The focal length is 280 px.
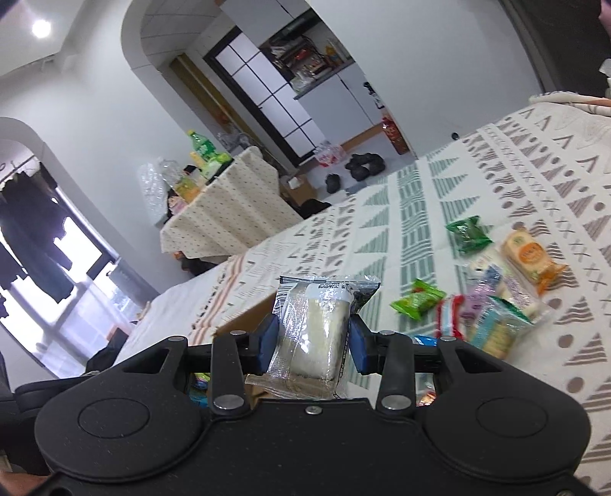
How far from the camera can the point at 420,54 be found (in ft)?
3.624

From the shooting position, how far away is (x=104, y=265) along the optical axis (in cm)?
235.9

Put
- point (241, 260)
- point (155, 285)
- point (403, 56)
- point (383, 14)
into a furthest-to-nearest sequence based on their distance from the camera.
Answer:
point (155, 285), point (403, 56), point (383, 14), point (241, 260)

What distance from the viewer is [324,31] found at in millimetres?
2289

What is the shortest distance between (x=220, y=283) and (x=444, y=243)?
2.238ft

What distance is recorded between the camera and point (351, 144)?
2.599m

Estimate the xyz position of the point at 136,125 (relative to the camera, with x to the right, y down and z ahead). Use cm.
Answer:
(-121.8, -86.3, 154.5)

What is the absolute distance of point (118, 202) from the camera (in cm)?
150.7

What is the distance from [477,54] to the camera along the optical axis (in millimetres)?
992

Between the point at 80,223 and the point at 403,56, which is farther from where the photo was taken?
the point at 80,223

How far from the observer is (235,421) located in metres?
0.050

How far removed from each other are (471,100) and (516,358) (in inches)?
58.04

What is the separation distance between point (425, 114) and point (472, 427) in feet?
5.267

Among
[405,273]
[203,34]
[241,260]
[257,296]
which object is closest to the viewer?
[405,273]

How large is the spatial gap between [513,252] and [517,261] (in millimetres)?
15

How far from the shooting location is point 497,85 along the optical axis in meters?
1.064

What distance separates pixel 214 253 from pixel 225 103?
8.804ft

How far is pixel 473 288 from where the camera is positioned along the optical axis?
0.845 ft

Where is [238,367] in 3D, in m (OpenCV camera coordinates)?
(-0.020, 0.032, 0.071)

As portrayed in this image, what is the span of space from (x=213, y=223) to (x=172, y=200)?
1.584 ft

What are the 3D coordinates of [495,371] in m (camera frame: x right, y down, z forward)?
(0.052, 0.035, 0.064)

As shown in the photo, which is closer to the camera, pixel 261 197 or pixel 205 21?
pixel 261 197

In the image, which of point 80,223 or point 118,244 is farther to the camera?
point 80,223
